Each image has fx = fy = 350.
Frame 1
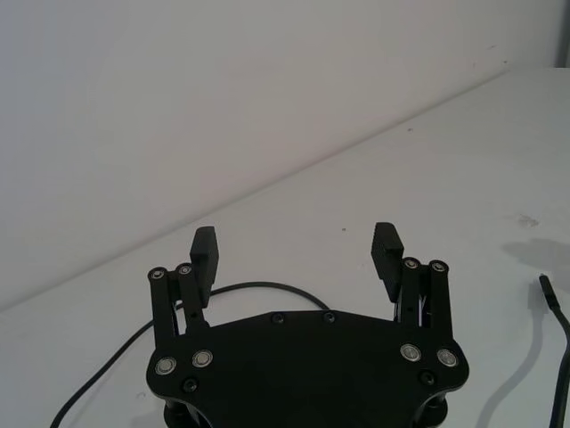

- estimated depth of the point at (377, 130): 0.682 m
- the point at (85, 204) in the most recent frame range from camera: 0.432 m
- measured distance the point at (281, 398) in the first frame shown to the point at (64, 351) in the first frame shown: 0.348 m
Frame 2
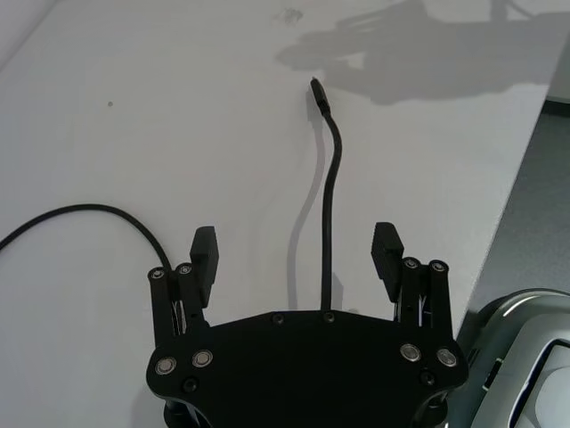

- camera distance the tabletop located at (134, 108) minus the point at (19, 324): 0.072 m
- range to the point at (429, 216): 0.238 m
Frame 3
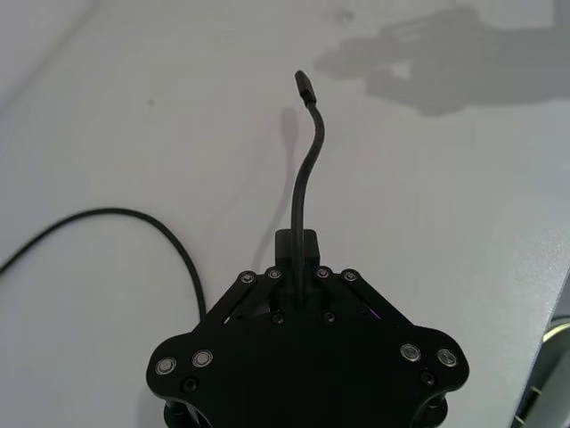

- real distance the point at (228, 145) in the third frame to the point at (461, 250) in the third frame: 0.170 m
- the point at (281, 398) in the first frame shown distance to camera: 0.098 m
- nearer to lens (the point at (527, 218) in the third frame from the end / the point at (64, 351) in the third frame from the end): The point at (64, 351) in the third frame from the end
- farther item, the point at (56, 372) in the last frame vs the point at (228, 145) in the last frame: The point at (228, 145) in the last frame
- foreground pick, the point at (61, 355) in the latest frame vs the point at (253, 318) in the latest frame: The point at (253, 318) in the latest frame
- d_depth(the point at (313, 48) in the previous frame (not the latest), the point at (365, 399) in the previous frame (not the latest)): 0.235 m
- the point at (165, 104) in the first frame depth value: 0.434 m
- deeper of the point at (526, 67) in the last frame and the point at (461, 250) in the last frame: The point at (526, 67) in the last frame
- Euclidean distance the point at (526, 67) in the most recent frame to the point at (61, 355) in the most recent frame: 0.369 m
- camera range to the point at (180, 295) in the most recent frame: 0.214 m
